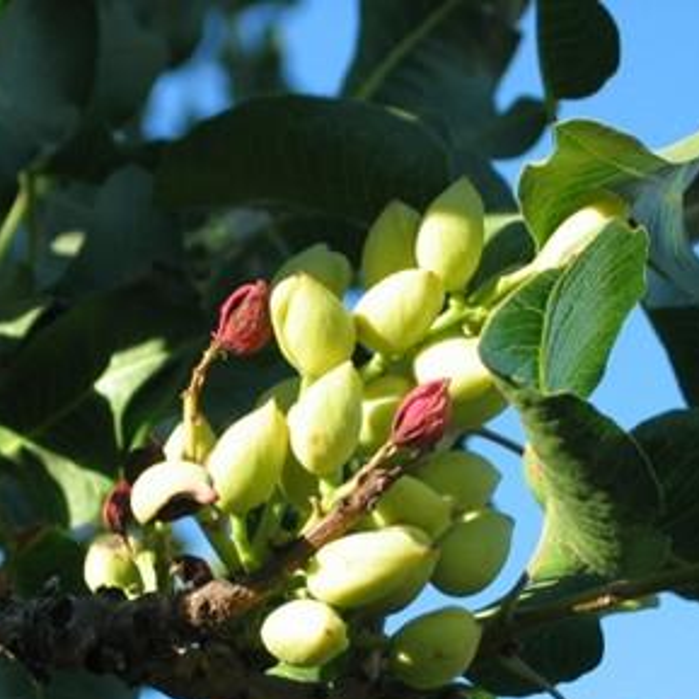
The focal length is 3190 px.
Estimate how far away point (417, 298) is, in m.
0.552
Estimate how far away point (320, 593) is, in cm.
52.6
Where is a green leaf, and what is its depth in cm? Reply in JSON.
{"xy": [668, 177], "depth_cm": 56.3}
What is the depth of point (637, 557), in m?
0.541
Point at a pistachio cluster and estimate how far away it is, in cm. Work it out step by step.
Location: (332, 446)
Opposite edges: (269, 654), (463, 180)
Size in pixels = √((463 − 269)² + (654 − 180)²) = 512 px
Physical size ≈ 8.7 cm
Distance = focal length × physical size ÷ size in pixels = 3190 × 8.7 ÷ 512 = 54.2 cm
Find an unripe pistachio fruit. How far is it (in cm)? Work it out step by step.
Location: (373, 569)
Opposite edges: (308, 584), (436, 555)
Size in pixels = √((436 − 308)² + (584 − 555)²) = 131 px
Physical size ≈ 2.2 cm
Distance = focal length × physical size ÷ size in pixels = 3190 × 2.2 ÷ 131 = 53.6 cm
